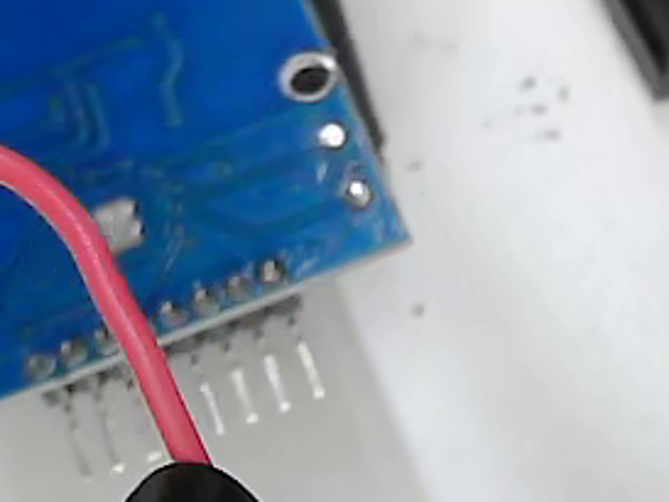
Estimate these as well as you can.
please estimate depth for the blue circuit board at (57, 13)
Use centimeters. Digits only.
26.4
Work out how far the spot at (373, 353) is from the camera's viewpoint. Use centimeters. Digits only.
31.1
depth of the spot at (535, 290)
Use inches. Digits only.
12.3
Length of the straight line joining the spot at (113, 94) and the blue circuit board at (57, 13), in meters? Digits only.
0.020
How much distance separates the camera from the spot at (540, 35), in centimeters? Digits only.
33.1
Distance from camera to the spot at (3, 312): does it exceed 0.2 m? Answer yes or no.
Yes
